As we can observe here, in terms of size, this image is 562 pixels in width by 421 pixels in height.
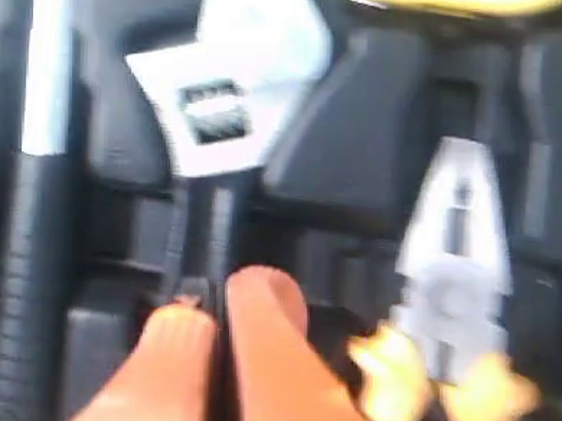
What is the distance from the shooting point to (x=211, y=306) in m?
0.105

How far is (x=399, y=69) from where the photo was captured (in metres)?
0.162

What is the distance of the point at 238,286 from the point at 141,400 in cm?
3.4

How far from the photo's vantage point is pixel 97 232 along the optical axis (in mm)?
179

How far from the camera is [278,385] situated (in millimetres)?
85

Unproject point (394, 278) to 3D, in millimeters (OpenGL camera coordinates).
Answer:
(27, -16, -175)

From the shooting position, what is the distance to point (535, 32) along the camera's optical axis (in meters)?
0.164

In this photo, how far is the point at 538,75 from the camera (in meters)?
0.165

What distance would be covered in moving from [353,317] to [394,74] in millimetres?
59

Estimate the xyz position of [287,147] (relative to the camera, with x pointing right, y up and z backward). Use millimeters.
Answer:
(2, 15, -165)

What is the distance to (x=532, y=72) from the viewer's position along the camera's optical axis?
0.165 meters

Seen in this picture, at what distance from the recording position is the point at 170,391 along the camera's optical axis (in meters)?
0.082

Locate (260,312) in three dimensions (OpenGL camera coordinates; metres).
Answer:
(-0.003, -0.014, -0.103)

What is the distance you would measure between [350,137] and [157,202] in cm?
5.1

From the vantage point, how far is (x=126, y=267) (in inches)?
7.09
